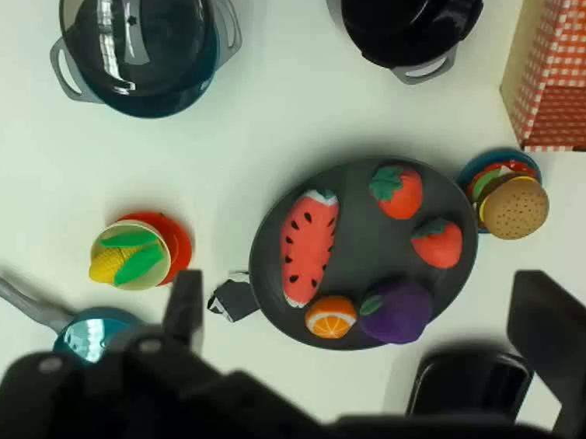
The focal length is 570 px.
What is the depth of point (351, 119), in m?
0.57
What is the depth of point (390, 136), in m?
0.58
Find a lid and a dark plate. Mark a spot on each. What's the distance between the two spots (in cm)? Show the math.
Lid: at (133, 7), depth ≈ 41.2 cm
Dark plate: at (374, 256), depth ≈ 63.7 cm
Difference in the image plane ≈ 29.9 cm
Depth difference = 63.7 − 41.2 = 22.5 cm
Straight-line distance = √(difference in the image plane² + depth difference²) = √(29.9² + 22.5²) = 37.4 cm
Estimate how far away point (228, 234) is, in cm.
62.7
